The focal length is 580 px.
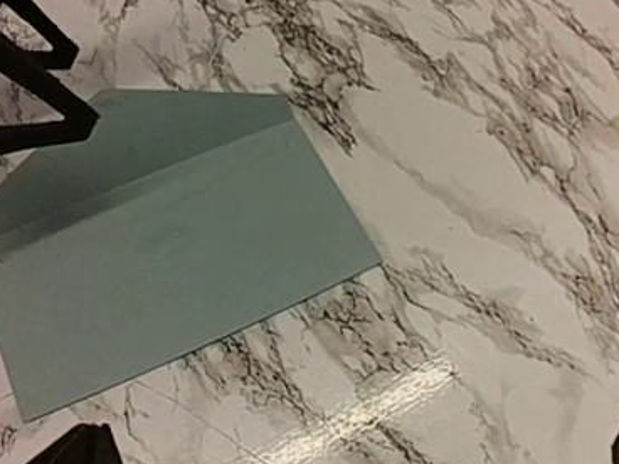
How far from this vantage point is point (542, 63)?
417 millimetres

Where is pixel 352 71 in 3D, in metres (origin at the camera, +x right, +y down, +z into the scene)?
(0.029, -0.111, 0.392)

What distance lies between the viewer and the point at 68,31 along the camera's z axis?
38.9 cm

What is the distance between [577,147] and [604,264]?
0.09 metres

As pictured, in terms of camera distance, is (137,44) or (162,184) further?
(137,44)

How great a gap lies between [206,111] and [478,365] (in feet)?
0.72

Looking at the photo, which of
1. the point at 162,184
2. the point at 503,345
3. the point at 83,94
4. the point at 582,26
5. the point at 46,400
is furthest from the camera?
the point at 582,26

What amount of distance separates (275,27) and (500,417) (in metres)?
0.30

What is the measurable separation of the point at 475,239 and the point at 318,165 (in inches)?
4.20

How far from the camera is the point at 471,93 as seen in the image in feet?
1.30

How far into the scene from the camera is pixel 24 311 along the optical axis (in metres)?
0.30

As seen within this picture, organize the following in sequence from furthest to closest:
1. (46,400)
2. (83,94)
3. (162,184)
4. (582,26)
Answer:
1. (582,26)
2. (83,94)
3. (162,184)
4. (46,400)

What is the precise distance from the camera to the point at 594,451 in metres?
0.29

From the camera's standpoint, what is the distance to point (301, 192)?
349 mm

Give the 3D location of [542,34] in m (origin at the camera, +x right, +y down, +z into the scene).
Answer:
(0.191, -0.160, 0.430)

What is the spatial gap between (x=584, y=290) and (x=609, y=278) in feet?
0.07

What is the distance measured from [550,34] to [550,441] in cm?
32.0

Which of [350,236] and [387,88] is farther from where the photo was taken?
[387,88]

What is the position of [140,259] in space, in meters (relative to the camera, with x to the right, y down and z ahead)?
(-0.096, 0.017, 0.321)

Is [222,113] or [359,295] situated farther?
[222,113]

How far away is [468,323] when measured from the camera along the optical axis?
1.057 feet

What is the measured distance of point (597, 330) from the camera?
0.33 meters

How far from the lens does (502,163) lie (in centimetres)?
37.1
